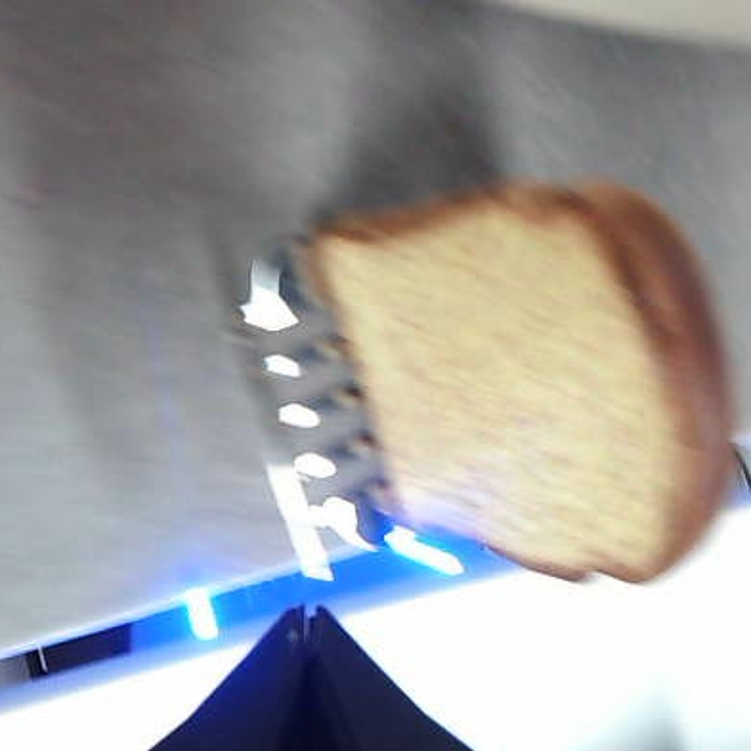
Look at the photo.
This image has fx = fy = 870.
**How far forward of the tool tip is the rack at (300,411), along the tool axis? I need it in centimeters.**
Roughly 18.3 centimetres

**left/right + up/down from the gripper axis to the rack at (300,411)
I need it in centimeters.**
0.2 centimetres to the left; 2.1 centimetres down

